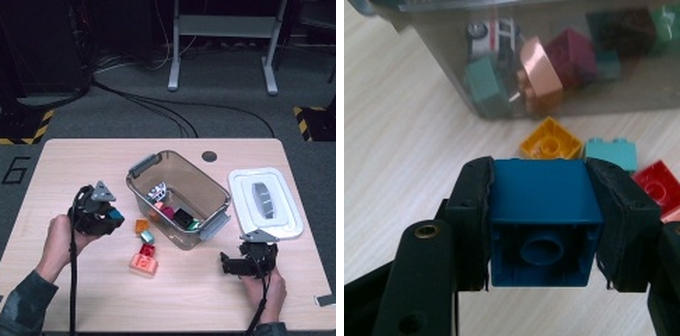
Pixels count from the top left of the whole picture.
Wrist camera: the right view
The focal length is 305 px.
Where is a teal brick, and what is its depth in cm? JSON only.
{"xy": [613, 151], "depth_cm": 19.4}
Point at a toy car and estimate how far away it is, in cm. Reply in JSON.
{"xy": [493, 34], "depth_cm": 14.4}
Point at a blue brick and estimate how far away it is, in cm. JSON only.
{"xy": [542, 213], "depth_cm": 8.8}
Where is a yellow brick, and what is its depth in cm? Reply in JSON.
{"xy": [552, 140], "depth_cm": 21.4}
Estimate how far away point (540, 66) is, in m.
0.172
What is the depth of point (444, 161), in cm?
23.9
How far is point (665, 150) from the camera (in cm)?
22.3
